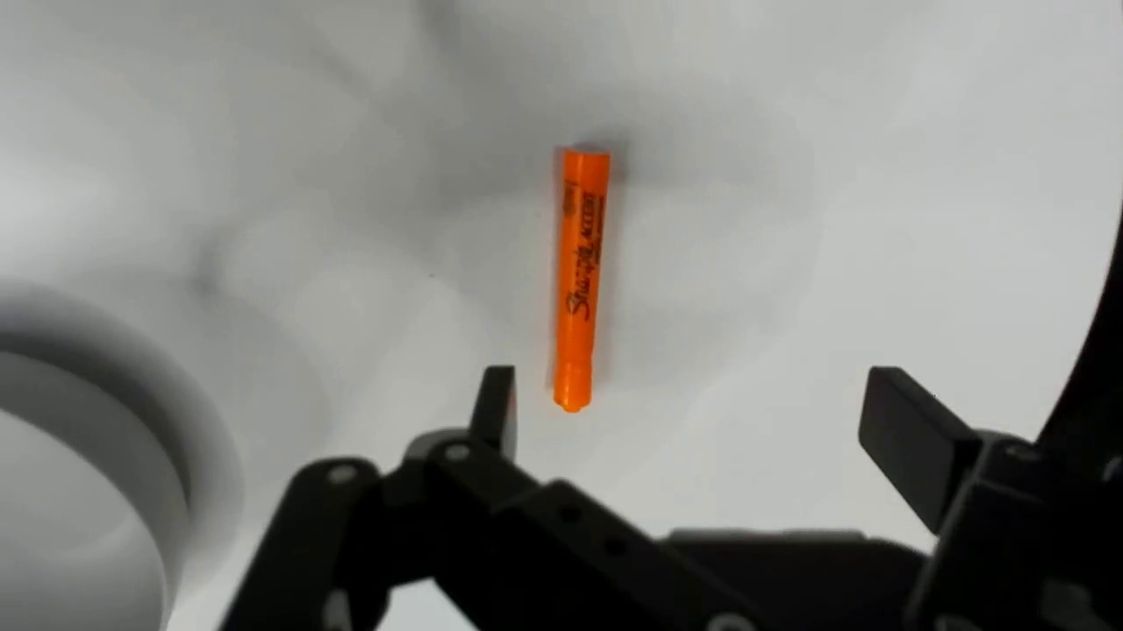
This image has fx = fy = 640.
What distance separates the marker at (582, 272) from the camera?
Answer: 26 cm or so.
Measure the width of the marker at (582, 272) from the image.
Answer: It's about 2 cm across.
